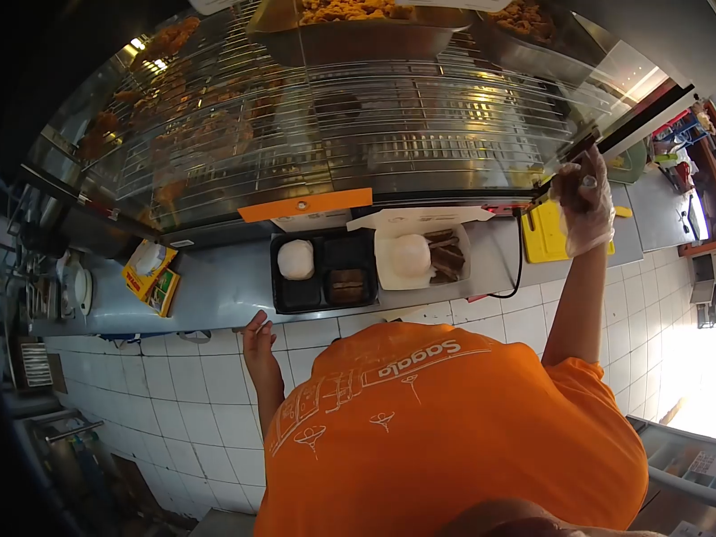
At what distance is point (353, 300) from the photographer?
0.561 metres

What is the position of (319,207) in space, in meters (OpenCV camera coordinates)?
(-0.060, -0.093, 0.414)

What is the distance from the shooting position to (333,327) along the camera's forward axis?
1.373 metres

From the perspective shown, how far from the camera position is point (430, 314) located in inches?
55.40

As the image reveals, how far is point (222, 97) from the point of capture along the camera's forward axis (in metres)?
0.420

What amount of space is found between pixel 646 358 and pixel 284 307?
8.396ft

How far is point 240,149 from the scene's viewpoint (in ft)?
1.392

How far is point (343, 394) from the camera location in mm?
224

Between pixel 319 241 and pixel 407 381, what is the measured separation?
41.5 centimetres

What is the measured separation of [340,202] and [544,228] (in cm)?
52.9

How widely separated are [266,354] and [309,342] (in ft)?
3.332

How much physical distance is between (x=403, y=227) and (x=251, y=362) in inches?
15.42

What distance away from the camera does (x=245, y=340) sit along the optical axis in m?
0.419

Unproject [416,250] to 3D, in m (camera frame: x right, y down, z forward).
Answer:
(0.116, -0.035, 0.536)

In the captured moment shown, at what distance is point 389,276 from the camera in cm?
53.6

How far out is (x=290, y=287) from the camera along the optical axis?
0.586m

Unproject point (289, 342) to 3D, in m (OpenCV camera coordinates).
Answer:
(-0.371, 0.388, 1.388)
